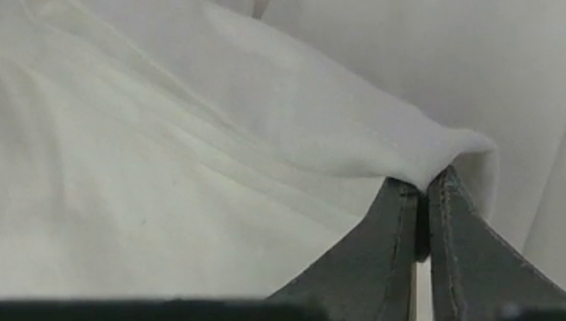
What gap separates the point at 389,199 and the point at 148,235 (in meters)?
0.11

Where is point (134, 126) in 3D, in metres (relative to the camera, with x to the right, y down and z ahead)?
(-0.040, -0.010, 0.201)

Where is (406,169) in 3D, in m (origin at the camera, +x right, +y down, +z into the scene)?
(0.024, 0.002, 0.129)

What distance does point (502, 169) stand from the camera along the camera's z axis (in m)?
0.22

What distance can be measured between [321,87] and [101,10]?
0.208ft

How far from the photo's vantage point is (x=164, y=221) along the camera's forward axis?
0.21 meters

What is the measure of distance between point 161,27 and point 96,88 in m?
0.04

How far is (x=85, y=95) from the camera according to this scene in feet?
0.68

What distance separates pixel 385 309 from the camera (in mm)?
74

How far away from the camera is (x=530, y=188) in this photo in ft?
0.71

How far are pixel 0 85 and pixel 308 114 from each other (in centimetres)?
11.5

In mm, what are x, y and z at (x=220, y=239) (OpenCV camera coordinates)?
(-16, 22, 203)

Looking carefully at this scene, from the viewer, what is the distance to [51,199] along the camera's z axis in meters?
0.22

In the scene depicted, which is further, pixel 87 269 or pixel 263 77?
pixel 87 269

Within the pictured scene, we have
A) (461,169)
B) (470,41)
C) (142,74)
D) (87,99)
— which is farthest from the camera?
(470,41)

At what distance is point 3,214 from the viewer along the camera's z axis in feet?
0.75

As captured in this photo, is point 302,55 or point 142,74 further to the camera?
point 142,74

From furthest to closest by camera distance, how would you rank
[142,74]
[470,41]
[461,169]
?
[470,41], [142,74], [461,169]

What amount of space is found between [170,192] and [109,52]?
4.4cm

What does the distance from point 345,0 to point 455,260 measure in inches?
6.88

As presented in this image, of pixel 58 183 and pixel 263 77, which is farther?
pixel 58 183

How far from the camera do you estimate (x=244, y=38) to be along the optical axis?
0.17 meters

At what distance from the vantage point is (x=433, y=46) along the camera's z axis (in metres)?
0.23
